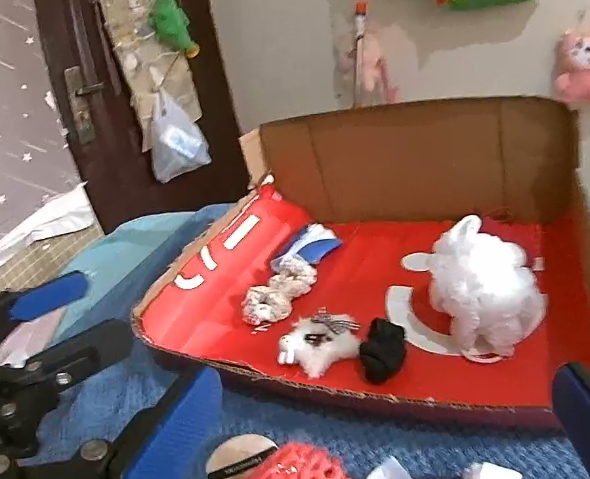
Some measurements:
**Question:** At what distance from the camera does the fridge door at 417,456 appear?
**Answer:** can't see any fridge door

**Question:** what is distance of the brown door at 94,41 to the camera
**Answer:** 1154 millimetres

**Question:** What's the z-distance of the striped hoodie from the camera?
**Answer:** not in frame

**Question:** Where in the image can you see a cardboard box?
**Answer:** 424,149

**Question:** Is there a black scrunchie in this image?
**Answer:** yes

